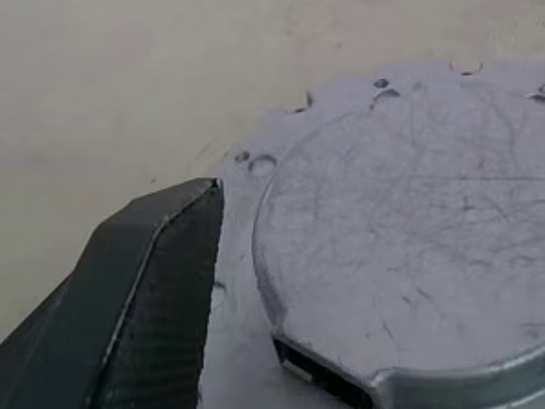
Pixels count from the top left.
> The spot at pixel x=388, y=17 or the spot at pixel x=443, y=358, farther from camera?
spot at pixel x=388, y=17
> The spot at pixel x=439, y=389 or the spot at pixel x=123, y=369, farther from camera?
spot at pixel x=439, y=389
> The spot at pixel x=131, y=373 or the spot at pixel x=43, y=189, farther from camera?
spot at pixel x=43, y=189
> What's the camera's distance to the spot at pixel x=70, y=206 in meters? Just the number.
0.165
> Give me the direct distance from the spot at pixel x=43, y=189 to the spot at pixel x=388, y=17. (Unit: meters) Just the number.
0.096
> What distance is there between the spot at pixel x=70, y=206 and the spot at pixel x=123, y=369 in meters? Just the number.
0.104
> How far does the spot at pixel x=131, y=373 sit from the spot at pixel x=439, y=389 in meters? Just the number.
0.039
